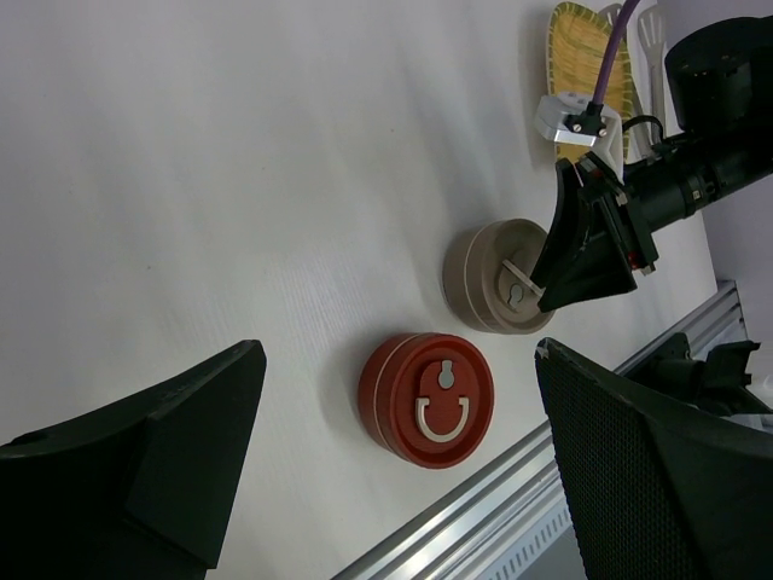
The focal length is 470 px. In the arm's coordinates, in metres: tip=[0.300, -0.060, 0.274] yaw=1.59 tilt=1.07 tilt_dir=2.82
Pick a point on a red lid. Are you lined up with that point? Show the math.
Red lid: at (425, 383)
Spot straight below the gripper: (226, 345)
Error right in the image ≈ 0.152 m
Error up in the image ≈ -0.033 m
Image right, in the arm's axes = (cos(yaw), sin(yaw)) = (cos(1.59), sin(1.59)) = (-0.019, 1.000)
Image up, in the arm's axes = (-sin(yaw), cos(yaw)) = (-1.000, -0.019)
Move = error right × image right + error up × image up = 0.152 × (-0.019, 1.000) + (-0.033) × (-1.000, -0.019) = (0.030, 0.153) m
Target = tip + move = (0.300, -0.060) + (0.030, 0.153) = (0.330, 0.093) m
Distance to move = √(0.030² + 0.153²) = 0.156 m
Lined up (within 0.02 m)? 0.156 ≥ 0.02, so no
